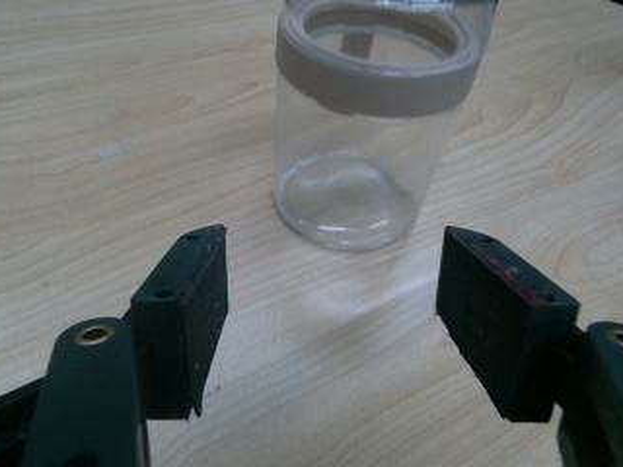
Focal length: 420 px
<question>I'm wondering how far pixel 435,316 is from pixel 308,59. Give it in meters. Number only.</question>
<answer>0.120</answer>
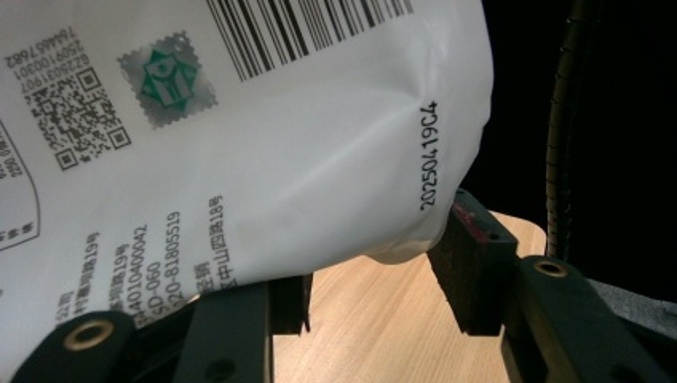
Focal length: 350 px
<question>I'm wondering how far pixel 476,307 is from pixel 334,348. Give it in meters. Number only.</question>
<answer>0.177</answer>
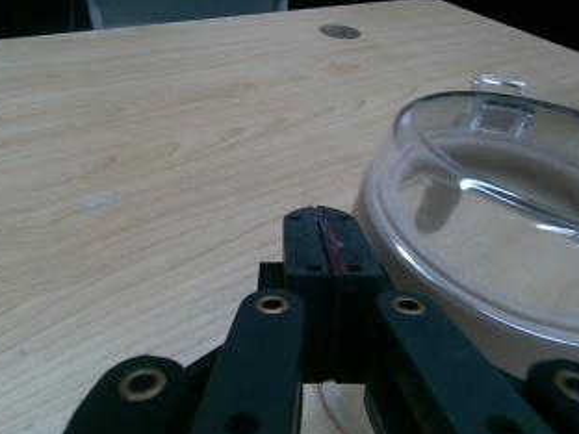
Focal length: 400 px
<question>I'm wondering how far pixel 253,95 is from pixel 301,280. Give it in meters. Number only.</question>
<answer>0.282</answer>
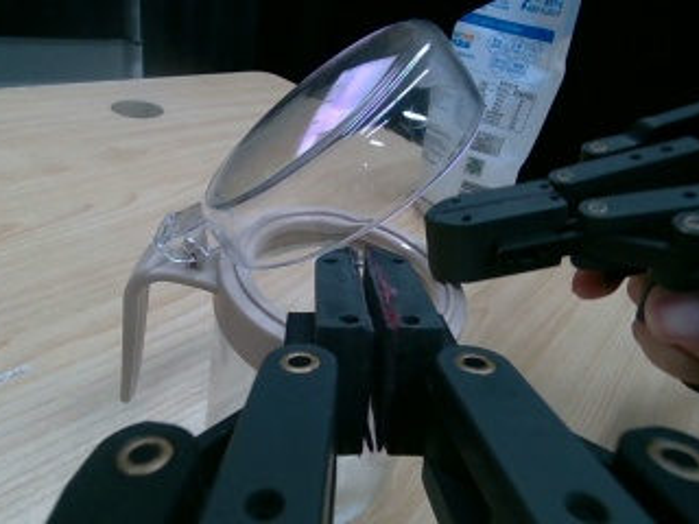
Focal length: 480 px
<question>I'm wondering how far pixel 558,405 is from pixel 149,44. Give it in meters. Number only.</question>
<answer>1.820</answer>
